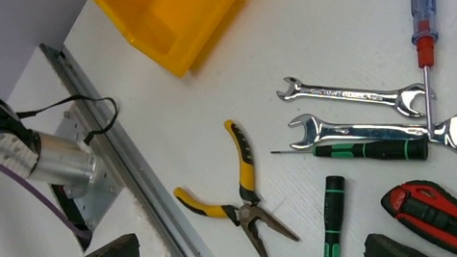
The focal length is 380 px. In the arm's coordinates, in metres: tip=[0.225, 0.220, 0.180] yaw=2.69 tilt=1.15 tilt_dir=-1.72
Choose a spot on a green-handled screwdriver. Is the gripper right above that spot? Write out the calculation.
Green-handled screwdriver: at (334, 182)
Spot straight below the gripper: (382, 255)
Offset right in the image ≈ -0.032 m
Offset up in the image ≈ 0.062 m
Image right, in the arm's axes = (cos(yaw), sin(yaw)) = (cos(2.69), sin(2.69)) = (-0.900, 0.436)
Image up, in the arm's axes = (-sin(yaw), cos(yaw)) = (-0.436, -0.900)
Move = offset right · image right + offset up · image up = -0.032 · (-0.900, 0.436) + 0.062 · (-0.436, -0.900) = (0.002, -0.070) m
New position = tip + move = (0.225, 0.220) + (0.002, -0.070) = (0.227, 0.150) m
Distance to move = √(0.002² + (-0.070)²) = 0.070 m
Lined up (within 0.02 m)? 0.070 ≥ 0.02, so no
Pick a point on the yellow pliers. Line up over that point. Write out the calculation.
Yellow pliers: at (244, 216)
Spot straight below the gripper: (382, 255)
Offset right in the image ≈ -0.128 m
Offset up in the image ≈ 0.042 m
Image right, in the arm's axes = (cos(yaw), sin(yaw)) = (cos(2.69), sin(2.69)) = (-0.900, 0.436)
Image up, in the arm's axes = (-sin(yaw), cos(yaw)) = (-0.436, -0.900)
Move = offset right · image right + offset up · image up = -0.128 · (-0.900, 0.436) + 0.042 · (-0.436, -0.900) = (0.097, -0.094) m
New position = tip + move = (0.225, 0.220) + (0.097, -0.094) = (0.322, 0.126) m
Distance to move = √(0.097² + (-0.094)²) = 0.135 m
Lined up already (within 0.02 m)? 0.135 ≥ 0.02, so no
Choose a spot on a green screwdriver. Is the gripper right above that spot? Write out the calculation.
Green screwdriver: at (411, 148)
Spot straight below the gripper: (382, 255)
Offset right in the image ≈ 0.033 m
Offset up in the image ≈ 0.081 m
Image right, in the arm's axes = (cos(yaw), sin(yaw)) = (cos(2.69), sin(2.69)) = (-0.900, 0.436)
Image up, in the arm's axes = (-sin(yaw), cos(yaw)) = (-0.436, -0.900)
Move = offset right · image right + offset up · image up = 0.033 · (-0.900, 0.436) + 0.081 · (-0.436, -0.900) = (-0.065, -0.059) m
New position = tip + move = (0.225, 0.220) + (-0.065, -0.059) = (0.160, 0.161) m
Distance to move = √((-0.065)² + (-0.059)²) = 0.088 m
Lined up (within 0.02 m)? 0.088 ≥ 0.02, so no
